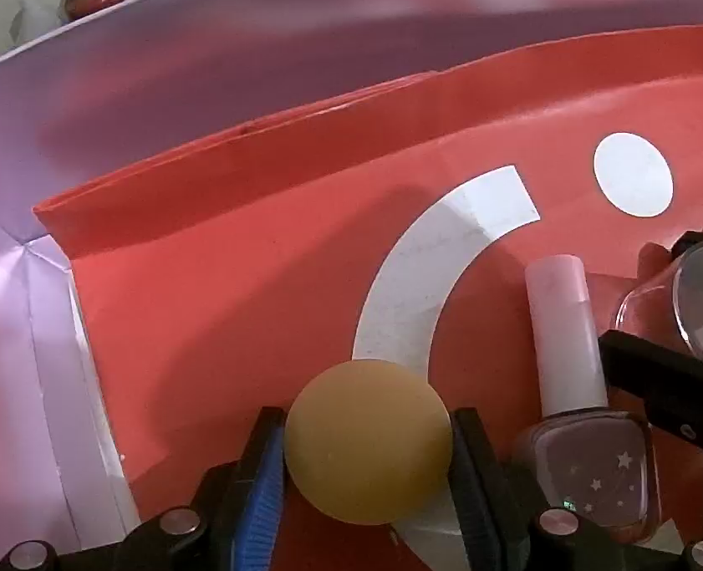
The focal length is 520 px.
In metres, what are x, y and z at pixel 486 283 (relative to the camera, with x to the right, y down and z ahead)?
(0.038, -0.001, 0.142)

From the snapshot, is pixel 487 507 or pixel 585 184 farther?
pixel 585 184

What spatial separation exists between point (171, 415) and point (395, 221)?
8.2 centimetres

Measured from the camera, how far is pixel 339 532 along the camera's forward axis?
118mm

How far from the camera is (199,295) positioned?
0.138 m

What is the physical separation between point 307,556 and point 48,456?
0.072 m

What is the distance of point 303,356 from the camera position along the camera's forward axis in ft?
0.438

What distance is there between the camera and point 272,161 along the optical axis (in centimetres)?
13.5

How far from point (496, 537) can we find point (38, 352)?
0.124 metres

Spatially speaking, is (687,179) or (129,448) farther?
(687,179)

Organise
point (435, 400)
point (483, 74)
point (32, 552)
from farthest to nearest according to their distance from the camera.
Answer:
point (483, 74)
point (435, 400)
point (32, 552)

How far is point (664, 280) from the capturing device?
119 millimetres

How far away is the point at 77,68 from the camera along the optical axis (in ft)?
0.319

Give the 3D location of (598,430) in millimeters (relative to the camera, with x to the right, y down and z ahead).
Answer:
(58, 34, 108)

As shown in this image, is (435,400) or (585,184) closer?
(435,400)

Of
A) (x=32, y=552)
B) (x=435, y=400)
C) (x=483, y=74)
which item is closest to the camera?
(x=32, y=552)

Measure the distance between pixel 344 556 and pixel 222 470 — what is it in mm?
46

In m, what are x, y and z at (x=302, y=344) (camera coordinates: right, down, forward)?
(-0.013, 0.015, 0.134)

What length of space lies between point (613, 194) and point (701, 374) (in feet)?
0.245

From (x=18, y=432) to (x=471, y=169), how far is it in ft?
0.481

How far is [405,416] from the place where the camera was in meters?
0.111

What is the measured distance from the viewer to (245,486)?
0.279 feet

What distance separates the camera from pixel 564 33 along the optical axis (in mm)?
142
